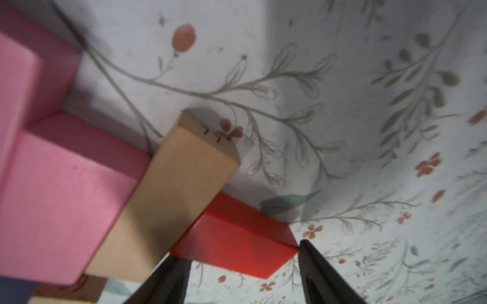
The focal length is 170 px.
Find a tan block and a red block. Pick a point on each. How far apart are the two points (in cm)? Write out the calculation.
Tan block: at (179, 189), depth: about 5.9 cm
Red block: at (237, 244), depth: about 7.7 cm
Gap in the image plane: about 3.3 cm
Depth gap = 7.7 - 5.9 = 1.8 cm
Distance = sqrt(gap in the image plane^2 + depth gap^2) = sqrt(3.3^2 + 1.8^2) = 3.8 cm
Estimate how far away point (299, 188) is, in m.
0.091
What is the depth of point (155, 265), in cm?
7.5
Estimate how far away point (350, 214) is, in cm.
11.1
